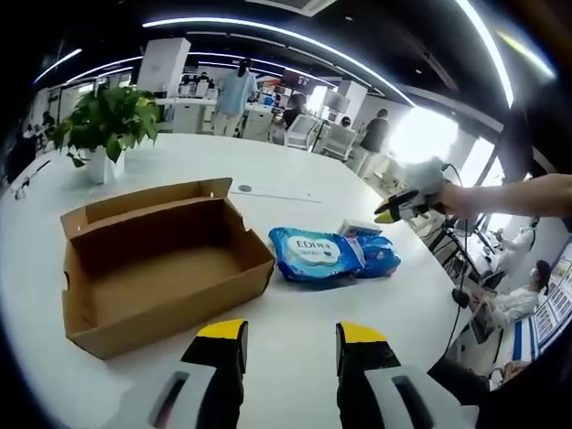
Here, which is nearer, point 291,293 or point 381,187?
point 291,293

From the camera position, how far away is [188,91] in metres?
3.856

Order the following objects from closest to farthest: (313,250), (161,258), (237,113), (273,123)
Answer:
1. (161,258)
2. (313,250)
3. (237,113)
4. (273,123)

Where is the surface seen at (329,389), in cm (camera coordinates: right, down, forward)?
(5.8, 24.0, 18.0)

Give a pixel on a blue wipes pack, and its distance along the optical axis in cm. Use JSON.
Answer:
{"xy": [316, 254], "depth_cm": 35.1}

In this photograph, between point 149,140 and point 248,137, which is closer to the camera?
point 149,140

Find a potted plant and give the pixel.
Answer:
(105, 123)

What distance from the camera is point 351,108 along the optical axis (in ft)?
15.888

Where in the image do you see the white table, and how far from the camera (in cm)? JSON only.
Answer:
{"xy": [293, 178], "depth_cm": 71.6}

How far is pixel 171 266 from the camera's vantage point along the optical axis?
274mm

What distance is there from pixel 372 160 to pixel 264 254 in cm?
377.6

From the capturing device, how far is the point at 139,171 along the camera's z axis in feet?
1.580

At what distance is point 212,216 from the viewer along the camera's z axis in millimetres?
330

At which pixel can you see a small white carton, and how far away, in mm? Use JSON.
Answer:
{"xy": [357, 230], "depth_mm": 443}

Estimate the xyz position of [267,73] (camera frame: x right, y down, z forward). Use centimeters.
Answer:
(-59.6, -437.5, 477.9)

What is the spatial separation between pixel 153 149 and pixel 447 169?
0.944 metres

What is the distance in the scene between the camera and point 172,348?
17.4cm

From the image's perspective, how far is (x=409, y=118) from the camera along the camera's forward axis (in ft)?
12.741

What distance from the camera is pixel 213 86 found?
13.972 ft

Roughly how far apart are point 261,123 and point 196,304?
301.2cm

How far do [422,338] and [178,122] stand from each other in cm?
341.5
